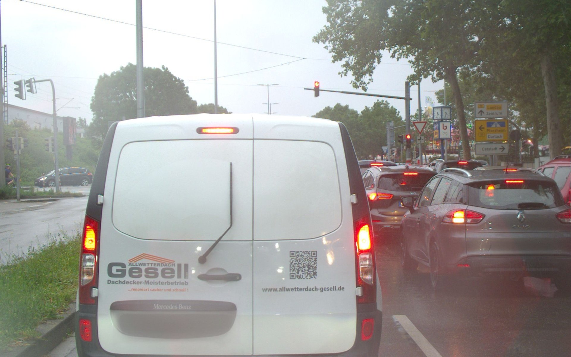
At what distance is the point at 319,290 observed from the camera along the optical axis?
5488mm

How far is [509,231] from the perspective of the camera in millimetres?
11362

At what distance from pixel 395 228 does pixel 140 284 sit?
1415mm

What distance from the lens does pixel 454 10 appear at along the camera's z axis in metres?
34.9

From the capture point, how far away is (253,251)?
548 cm

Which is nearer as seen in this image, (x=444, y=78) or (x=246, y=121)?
(x=246, y=121)

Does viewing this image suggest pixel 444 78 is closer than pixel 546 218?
No

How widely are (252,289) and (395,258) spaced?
798mm

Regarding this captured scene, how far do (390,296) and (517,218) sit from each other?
6.05 meters

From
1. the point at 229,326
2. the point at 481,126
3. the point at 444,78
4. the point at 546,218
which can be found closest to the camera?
the point at 229,326

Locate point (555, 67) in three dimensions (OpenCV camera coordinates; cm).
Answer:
(871, -341, 3259)

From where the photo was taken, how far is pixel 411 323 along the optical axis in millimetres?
5465

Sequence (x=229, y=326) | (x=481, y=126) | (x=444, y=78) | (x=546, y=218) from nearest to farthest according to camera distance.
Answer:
(x=229, y=326) → (x=546, y=218) → (x=481, y=126) → (x=444, y=78)

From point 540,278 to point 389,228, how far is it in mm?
6642

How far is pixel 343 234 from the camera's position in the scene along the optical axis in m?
5.52

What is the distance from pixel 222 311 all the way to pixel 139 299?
1.50ft

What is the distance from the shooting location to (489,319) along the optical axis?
38.1 feet

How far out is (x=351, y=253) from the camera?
5.49 meters

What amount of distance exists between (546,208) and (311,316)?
6504mm

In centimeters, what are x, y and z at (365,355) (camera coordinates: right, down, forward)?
(44, 96, 547)

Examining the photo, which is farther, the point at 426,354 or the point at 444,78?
the point at 444,78

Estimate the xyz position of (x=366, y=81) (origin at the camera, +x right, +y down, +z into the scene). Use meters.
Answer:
(4.24, -4.72, 52.06)

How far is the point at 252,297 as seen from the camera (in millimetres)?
5466
